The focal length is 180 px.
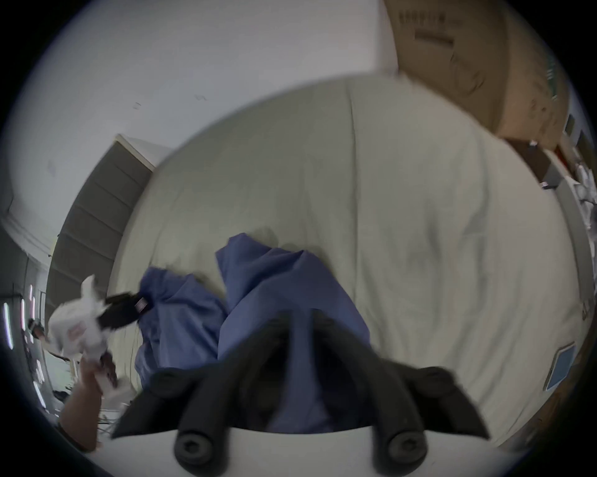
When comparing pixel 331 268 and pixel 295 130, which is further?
pixel 295 130

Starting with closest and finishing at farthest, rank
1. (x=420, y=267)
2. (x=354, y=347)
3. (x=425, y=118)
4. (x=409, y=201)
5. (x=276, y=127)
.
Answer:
(x=354, y=347) → (x=420, y=267) → (x=409, y=201) → (x=425, y=118) → (x=276, y=127)

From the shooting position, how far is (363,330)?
0.153 meters

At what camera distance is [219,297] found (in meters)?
0.233

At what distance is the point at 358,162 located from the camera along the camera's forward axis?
0.247 metres

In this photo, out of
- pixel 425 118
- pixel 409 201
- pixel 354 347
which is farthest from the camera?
pixel 425 118

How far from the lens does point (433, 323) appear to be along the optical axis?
13.3cm

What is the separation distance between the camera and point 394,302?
0.517ft

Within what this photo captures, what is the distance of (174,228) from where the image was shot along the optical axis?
36.6 centimetres

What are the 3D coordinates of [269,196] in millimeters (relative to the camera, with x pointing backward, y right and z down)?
(-280, -47, -69)

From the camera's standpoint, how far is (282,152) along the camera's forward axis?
12.75 inches

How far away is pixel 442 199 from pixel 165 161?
3.835 ft

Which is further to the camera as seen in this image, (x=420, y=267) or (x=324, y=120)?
(x=324, y=120)

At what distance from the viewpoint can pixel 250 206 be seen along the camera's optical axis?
28.6cm

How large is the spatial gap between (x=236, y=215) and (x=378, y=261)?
233 mm

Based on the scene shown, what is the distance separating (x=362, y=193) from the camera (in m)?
0.223

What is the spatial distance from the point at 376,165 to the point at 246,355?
0.894 ft

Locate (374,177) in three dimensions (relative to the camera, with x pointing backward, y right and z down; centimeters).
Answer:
(-22.7, 10.8, -8.8)

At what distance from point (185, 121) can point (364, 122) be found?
894 millimetres

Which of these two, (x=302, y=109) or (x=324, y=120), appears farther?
(x=302, y=109)

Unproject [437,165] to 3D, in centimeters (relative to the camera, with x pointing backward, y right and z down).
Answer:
(-19.7, 21.1, -11.1)

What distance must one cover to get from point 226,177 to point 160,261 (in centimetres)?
25.6

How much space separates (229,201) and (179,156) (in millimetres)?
595
